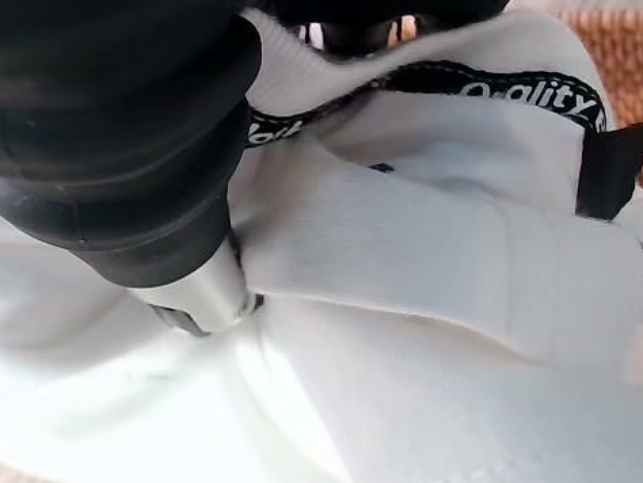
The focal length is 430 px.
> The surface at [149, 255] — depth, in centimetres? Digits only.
6.2
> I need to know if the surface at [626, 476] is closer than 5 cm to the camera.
Nope.
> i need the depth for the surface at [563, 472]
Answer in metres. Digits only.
0.079
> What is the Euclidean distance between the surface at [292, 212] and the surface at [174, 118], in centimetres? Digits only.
3.5
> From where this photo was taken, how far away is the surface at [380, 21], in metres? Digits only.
0.080
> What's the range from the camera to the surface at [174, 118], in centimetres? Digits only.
4.7
